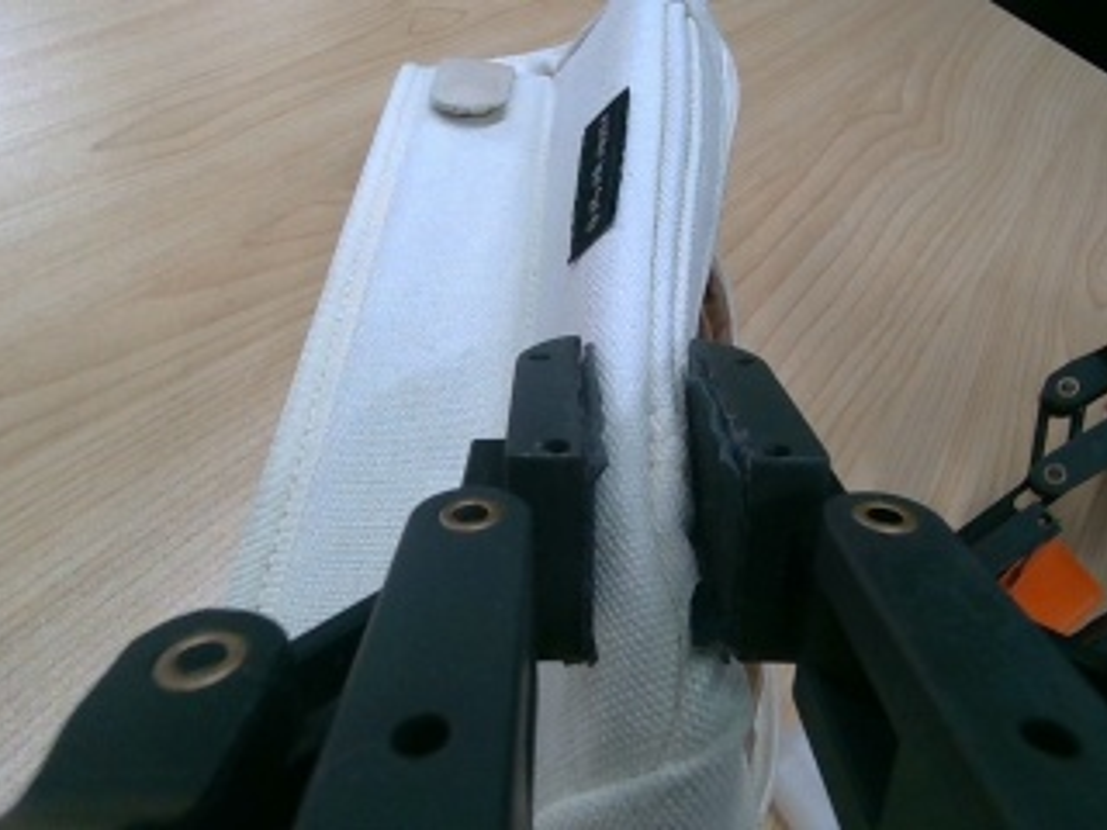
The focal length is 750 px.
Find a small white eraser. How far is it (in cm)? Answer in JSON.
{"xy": [472, 81], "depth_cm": 23.7}
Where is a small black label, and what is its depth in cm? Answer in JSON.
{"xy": [607, 133], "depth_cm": 16.8}
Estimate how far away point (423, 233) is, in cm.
20.9
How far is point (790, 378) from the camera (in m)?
0.242
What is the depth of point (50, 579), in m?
0.155
